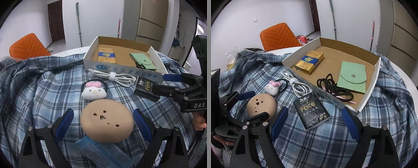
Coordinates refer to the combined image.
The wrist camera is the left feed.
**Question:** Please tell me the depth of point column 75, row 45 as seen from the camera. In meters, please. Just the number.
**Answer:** 1.144

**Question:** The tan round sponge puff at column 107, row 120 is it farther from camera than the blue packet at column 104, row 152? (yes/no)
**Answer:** Yes

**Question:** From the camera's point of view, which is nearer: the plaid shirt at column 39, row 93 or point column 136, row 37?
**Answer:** plaid shirt at column 39, row 93

